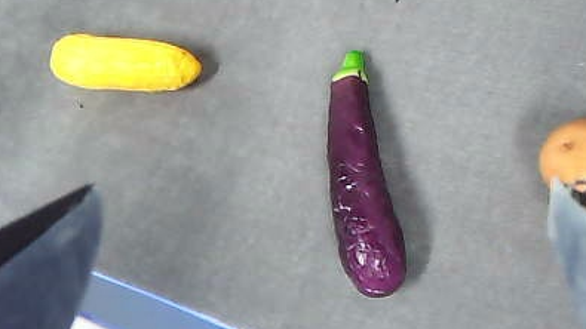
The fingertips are 30.1 cm off the table.
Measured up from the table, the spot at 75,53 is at 4.4 cm.
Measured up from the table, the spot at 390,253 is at 3.5 cm.
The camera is 42.7 cm above the table.
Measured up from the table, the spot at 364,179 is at 3.7 cm.
